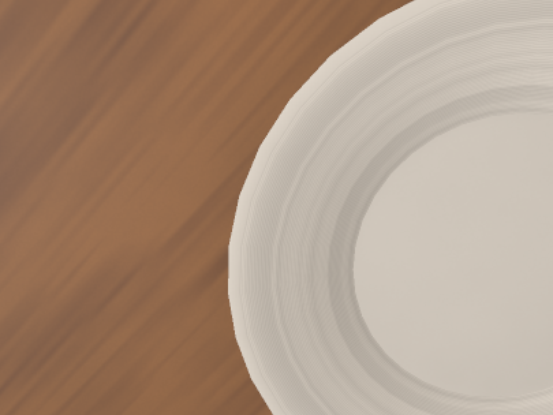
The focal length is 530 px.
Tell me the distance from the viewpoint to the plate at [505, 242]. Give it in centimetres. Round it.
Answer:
15 cm
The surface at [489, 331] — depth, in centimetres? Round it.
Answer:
16 cm
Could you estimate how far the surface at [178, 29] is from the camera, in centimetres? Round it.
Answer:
15 cm
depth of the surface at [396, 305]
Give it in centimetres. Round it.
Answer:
16 cm
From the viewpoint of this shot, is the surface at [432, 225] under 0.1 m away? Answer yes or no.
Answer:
no
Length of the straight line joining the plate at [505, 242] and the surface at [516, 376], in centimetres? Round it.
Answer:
5 cm
